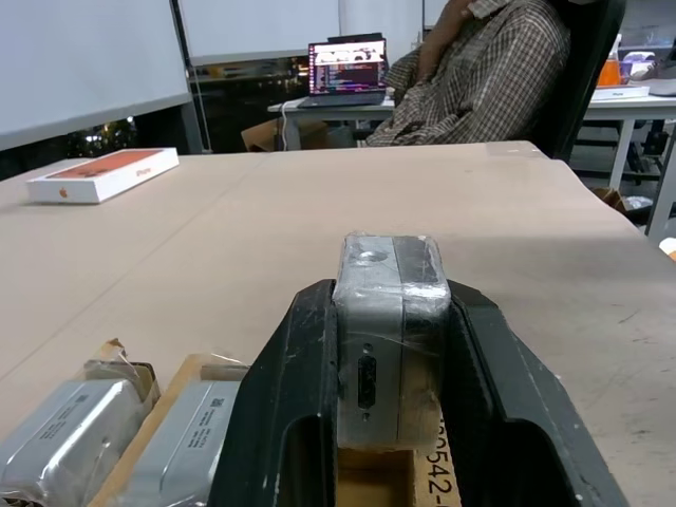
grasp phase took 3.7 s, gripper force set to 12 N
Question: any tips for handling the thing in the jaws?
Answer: Grip it firmly but gently by its sides, since the clear wrap could slip or tear.

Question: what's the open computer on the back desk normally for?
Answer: It's for everyday computing like running programs, writing code or browsing.

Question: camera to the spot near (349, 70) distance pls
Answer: 156.0 cm.

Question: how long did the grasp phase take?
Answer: 3.7 s

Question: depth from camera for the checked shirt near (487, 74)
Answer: 80.0 cm.

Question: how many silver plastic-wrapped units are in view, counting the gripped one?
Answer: three

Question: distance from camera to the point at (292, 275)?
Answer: 29.2 cm.

